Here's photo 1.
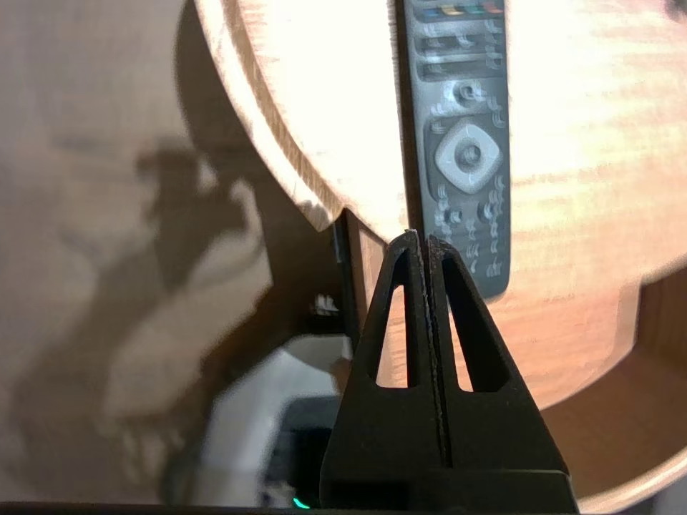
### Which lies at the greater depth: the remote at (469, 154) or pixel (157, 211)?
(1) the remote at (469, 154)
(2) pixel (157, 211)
(2)

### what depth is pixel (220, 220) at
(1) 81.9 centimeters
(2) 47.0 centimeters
(1)

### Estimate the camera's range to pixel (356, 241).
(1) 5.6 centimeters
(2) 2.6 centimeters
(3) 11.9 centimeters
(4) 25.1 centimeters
(4)

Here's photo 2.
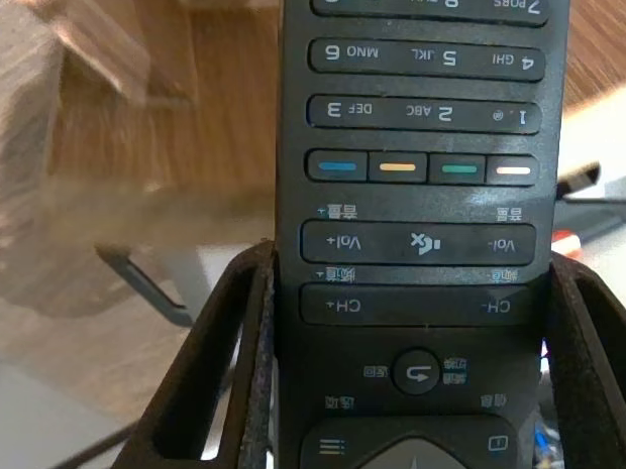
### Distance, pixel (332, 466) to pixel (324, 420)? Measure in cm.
0.8 centimeters.

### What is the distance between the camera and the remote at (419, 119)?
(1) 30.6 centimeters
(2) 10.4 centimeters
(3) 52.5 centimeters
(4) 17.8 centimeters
(2)

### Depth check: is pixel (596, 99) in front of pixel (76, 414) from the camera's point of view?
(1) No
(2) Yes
(2)

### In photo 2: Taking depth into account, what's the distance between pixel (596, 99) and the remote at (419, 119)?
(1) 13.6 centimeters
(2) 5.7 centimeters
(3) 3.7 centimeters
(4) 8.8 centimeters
(4)

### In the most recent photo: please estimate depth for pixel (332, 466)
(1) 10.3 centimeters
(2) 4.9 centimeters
(1)

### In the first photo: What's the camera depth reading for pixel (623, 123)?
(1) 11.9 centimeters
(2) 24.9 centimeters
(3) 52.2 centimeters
(2)

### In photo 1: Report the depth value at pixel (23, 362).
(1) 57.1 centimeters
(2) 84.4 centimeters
(2)

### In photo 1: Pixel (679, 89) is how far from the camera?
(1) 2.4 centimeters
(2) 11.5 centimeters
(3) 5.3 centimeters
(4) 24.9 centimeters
(4)

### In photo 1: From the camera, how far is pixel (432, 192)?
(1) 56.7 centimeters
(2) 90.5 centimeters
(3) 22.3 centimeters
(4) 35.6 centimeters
(3)

